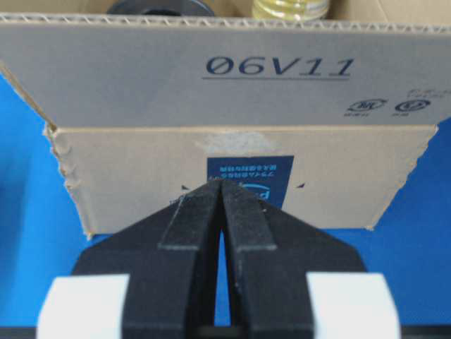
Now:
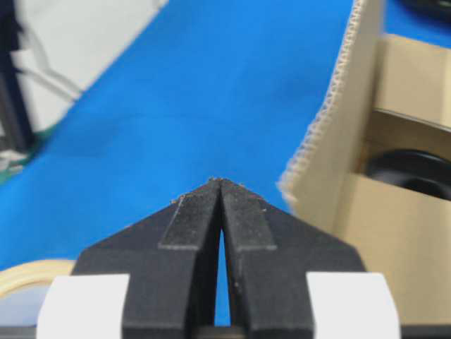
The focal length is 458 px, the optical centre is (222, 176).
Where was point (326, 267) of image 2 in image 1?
on the gripper
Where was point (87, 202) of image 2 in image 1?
out of view
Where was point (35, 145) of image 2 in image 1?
out of view
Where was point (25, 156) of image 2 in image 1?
out of view
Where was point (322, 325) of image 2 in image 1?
on the gripper
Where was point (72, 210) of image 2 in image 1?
out of view
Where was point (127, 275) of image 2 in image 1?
on the gripper
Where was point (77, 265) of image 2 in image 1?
on the gripper
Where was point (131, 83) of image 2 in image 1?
out of view
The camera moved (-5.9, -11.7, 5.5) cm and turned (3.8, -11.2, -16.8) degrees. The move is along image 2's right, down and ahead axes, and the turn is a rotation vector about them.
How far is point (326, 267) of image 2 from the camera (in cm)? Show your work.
Same point in image 1: it moves with the camera, so can't triangulate
Depth ≈ 8.7 cm
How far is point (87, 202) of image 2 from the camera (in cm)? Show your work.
Same point in image 1: out of view, so can't triangulate
Depth ≈ 36.2 cm
